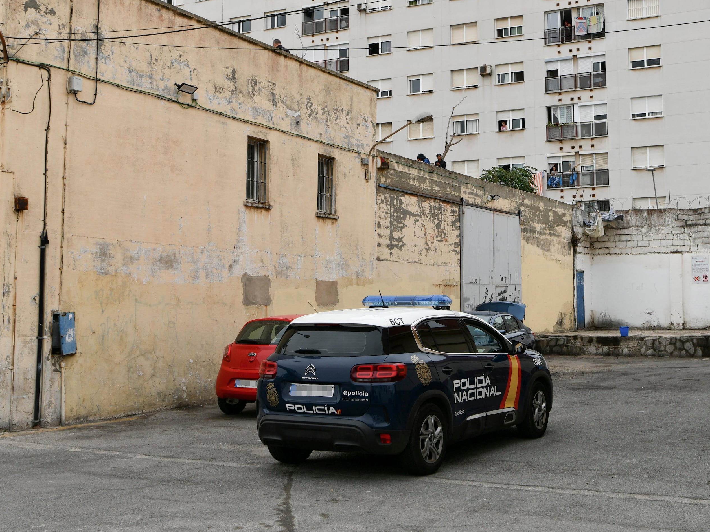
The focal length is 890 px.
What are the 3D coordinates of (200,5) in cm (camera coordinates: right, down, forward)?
(-884, -1504, 5182)

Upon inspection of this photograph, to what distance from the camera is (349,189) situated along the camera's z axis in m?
19.8

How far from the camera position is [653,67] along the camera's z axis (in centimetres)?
3920

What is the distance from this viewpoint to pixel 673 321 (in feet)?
99.9

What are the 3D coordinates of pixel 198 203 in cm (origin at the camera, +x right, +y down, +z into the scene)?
(-268, -110, 1580)

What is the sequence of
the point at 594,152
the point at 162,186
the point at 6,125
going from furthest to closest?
the point at 594,152
the point at 162,186
the point at 6,125

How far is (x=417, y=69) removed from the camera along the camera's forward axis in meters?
45.0

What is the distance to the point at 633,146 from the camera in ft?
130

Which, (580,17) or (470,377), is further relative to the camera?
(580,17)

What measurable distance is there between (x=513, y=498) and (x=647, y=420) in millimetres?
5119

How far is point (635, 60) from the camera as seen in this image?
39.6 metres

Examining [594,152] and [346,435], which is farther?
[594,152]

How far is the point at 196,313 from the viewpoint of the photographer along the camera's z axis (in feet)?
51.7

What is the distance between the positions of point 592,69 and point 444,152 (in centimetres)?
805

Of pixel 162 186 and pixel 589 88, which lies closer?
pixel 162 186

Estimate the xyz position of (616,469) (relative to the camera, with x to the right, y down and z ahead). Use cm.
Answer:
(261, 203, 887)

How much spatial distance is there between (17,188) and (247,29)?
3902 centimetres

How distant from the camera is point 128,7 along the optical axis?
14708 mm

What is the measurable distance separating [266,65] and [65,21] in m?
4.59

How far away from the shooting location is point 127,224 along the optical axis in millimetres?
14450

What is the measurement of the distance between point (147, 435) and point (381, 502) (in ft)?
17.4

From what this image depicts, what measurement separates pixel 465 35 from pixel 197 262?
31205mm

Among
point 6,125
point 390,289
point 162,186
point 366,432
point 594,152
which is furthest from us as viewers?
point 594,152
